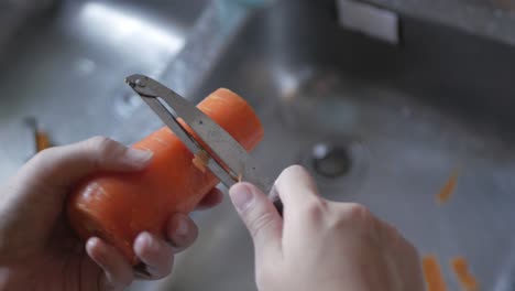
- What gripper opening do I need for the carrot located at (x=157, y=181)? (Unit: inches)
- Roughly 2.2 inches.
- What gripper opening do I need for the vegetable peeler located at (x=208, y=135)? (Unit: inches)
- Roughly 1.0 inches.
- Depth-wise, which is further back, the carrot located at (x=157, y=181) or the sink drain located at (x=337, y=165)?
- The sink drain.
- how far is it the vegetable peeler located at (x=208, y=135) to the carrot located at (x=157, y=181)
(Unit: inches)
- Roughly 1.9 inches.
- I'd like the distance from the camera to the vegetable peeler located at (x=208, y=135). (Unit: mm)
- Roughly 697 millimeters.
